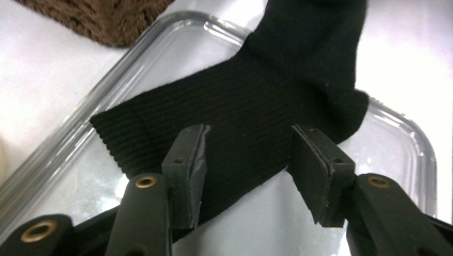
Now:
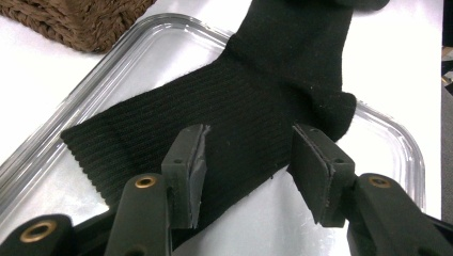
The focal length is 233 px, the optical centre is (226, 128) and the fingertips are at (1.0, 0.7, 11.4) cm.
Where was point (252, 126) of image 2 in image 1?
[267, 119]
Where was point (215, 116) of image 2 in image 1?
[232, 109]
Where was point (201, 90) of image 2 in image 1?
[219, 83]
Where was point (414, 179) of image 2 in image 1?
[425, 176]
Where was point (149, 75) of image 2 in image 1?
[169, 69]
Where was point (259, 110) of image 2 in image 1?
[274, 104]
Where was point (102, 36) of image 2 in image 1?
[126, 31]
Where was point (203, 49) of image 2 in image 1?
[221, 46]
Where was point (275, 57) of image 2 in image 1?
[291, 54]
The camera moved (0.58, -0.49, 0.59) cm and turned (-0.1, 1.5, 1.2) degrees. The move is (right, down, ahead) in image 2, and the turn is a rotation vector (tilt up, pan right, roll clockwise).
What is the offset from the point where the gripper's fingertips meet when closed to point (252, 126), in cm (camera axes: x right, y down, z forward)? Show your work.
Match in image 1: (267, 119)
Lens distortion: small, but there's too little parallax to triangulate reliably
Depth ≈ 12.8 cm
Right of the camera = (x - centre x) × depth / focal length = (252 - 226) × 12.8 / 233 = 1.4 cm
Down from the camera = (y - centre y) × depth / focal length = (126 - 128) × 12.8 / 233 = -0.1 cm
Offset = (right, down, depth) - fingertips = (1.4, -0.1, 12.8) - (1.0, 0.7, 11.4) = (0.4, -0.8, 1.4) cm
Would closing now pinch that exact spot? no
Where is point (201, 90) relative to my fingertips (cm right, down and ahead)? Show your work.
Match in image 1: (219, 83)
Lens distortion: small
Corrected for the turn = (219, 83) rotated by (0.1, -1.5, -1.2) degrees = (212, 83)
Parallax in x = 212 - 201 = 11 px
Pixels from centre = 212 - 226 = -14 px
Depth = (focal length × move right - pixels from centre × move ahead) / parallax = (233 × 0.58 - (-14) × 0.59) / 11 = (135.14 - (-8.26)) / 11 = 143.4 / 11 = 13.0 cm
Right of the camera = (x - centre x) × depth / focal length = (201 - 226) × 13.0 / 233 = -1.4 cm
Down from the camera = (y - centre y) × depth / focal length = (90 - 128) × 13.0 / 233 = -2.1 cm
Offset = (right, down, depth) - fingertips = (-1.4, -2.1, 13.0) - (1.0, 0.7, 11.4) = (-2.4, -2.8, 1.6) cm
Would closing now pinch that exact spot? no
